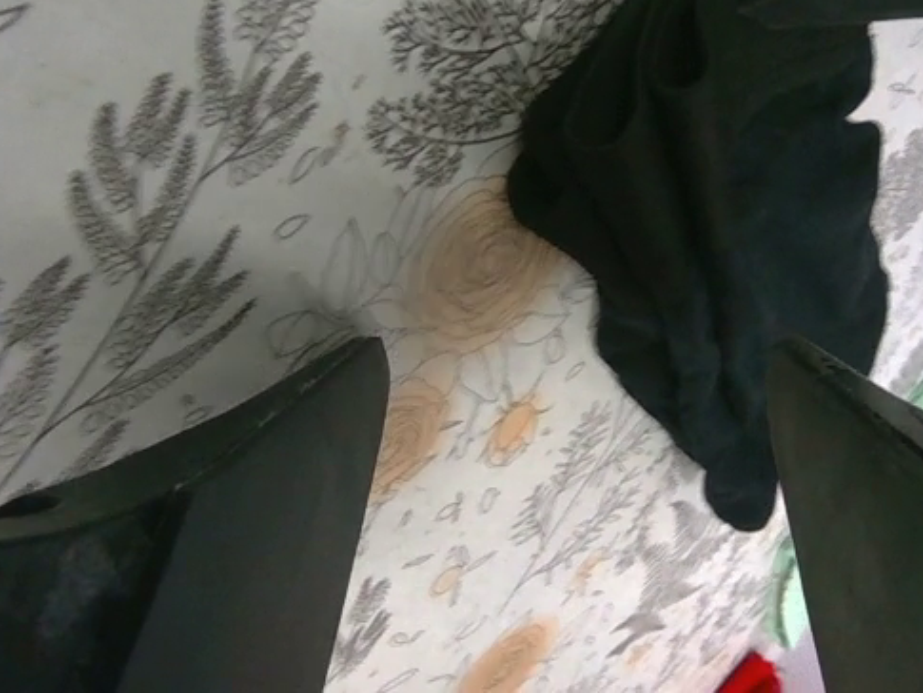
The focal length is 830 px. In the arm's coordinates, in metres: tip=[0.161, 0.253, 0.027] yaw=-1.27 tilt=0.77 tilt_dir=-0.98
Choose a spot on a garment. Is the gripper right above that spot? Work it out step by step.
Garment: pixel (699, 164)
Going straight down, the gripper lands at: (484, 279)
Error right in the picture ≈ 0.035 m
Error up in the picture ≈ 0.023 m
Picture right, in the arm's axes = (cos(yaw), sin(yaw)) = (cos(-1.27), sin(-1.27)) = (0.296, -0.955)
Picture up, in the arm's axes = (-sin(yaw), cos(yaw)) = (0.955, 0.296)
Move = error right × picture right + error up × picture up = 0.035 × (0.296, -0.955) + 0.023 × (0.955, 0.296) = (0.032, -0.027) m
New position = tip + move = (0.161, 0.253) + (0.032, -0.027) = (0.193, 0.226) m
Length of the move = √(0.032² + (-0.027)²) = 0.042 m
Lined up (within 0.02 m)? 0.042 ≥ 0.02, so no
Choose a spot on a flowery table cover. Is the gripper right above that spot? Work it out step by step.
Flowery table cover: pixel (183, 16)
Going straight down, the gripper lands at: (484, 279)
Error right in the picture ≈ -0.041 m
Error up in the picture ≈ 0.068 m
Picture right, in the arm's axes = (cos(yaw), sin(yaw)) = (cos(-1.27), sin(-1.27)) = (0.296, -0.955)
Picture up, in the arm's axes = (-sin(yaw), cos(yaw)) = (0.955, 0.296)
Move = error right × picture right + error up × picture up = -0.041 × (0.296, -0.955) + 0.068 × (0.955, 0.296) = (0.053, 0.059) m
New position = tip + move = (0.161, 0.253) + (0.053, 0.059) = (0.214, 0.312) m
Length of the move = √(0.053² + 0.059²) = 0.079 m
Lined up (within 0.02 m)? 0.079 ≥ 0.02, so no
